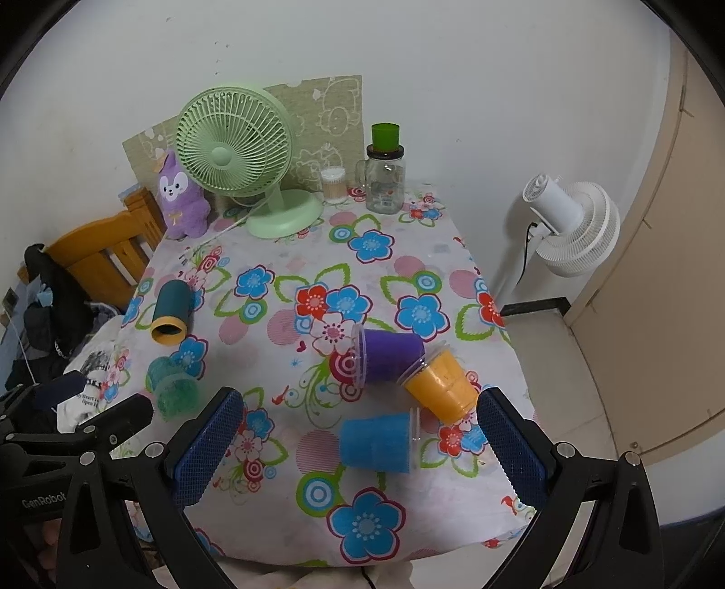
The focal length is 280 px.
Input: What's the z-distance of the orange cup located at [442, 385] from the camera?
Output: 11.1 inches
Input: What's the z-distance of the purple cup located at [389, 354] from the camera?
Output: 11.9 inches
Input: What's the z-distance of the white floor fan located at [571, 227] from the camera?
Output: 21.1 inches
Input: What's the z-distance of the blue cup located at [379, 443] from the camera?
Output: 9.7 inches
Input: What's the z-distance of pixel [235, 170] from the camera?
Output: 14.7 inches
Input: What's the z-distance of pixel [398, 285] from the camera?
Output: 17.5 inches
